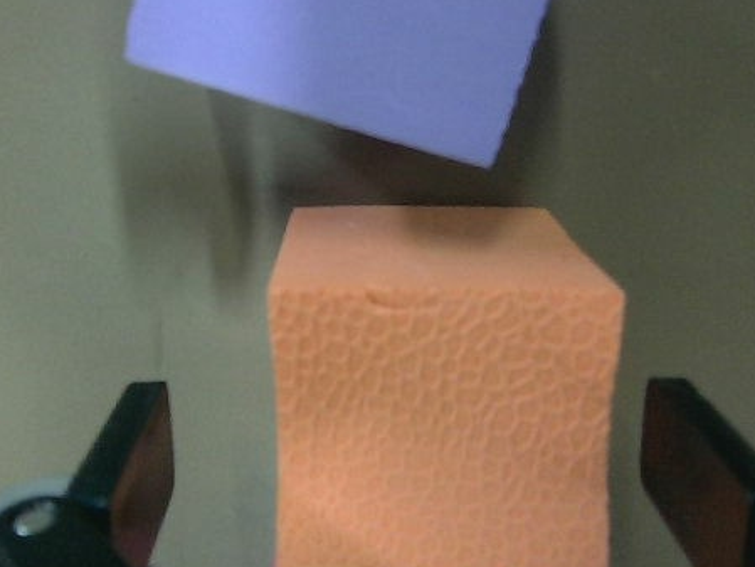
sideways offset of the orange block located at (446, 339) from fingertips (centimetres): 0.5 right
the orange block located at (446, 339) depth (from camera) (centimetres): 13.2
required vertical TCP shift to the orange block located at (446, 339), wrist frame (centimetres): 2.2 up
